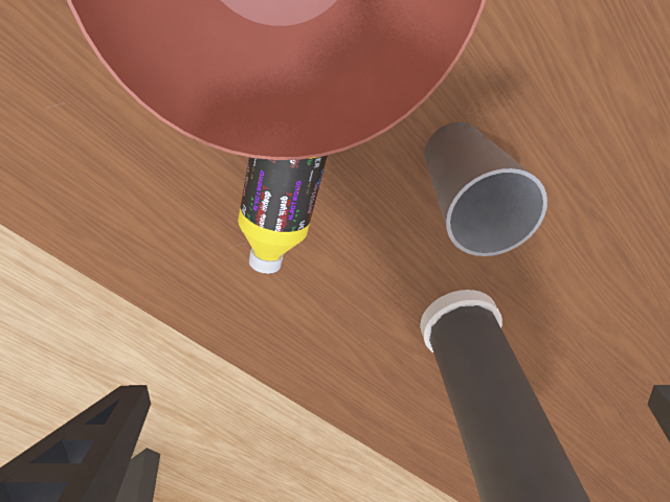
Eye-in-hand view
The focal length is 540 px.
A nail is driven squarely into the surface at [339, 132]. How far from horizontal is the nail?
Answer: 7 degrees.
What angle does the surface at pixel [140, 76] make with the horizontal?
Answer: 82 degrees.
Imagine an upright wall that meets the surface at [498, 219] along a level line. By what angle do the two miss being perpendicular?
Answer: 84 degrees.
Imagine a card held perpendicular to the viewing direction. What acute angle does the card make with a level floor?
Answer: 36 degrees.
